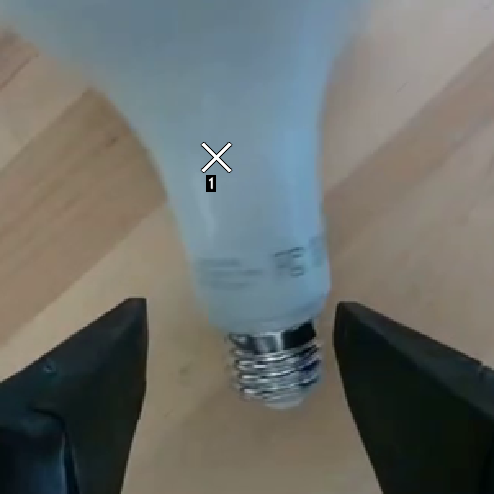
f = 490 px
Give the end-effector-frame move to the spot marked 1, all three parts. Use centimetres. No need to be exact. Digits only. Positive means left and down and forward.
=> [+0, -3, +1]
